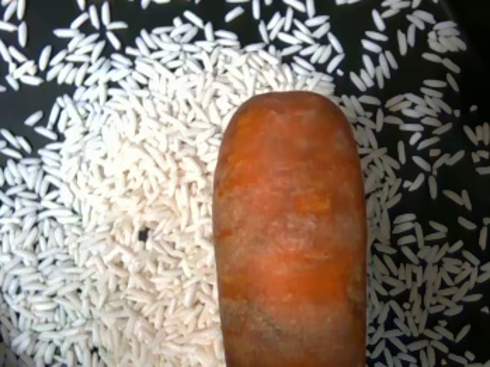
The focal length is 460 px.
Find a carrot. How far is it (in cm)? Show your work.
Location: (289, 207)
Edges: (219, 288), (364, 288)
Size in the image = 364 - 219 = 145 px
Actual size ≈ 2.5 cm
Depth = focal length · actual size / size in the image = 460 · 2.5 / 145 = 7.9 cm
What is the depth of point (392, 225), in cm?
13.3
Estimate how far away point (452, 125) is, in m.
0.133
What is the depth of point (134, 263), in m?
0.130
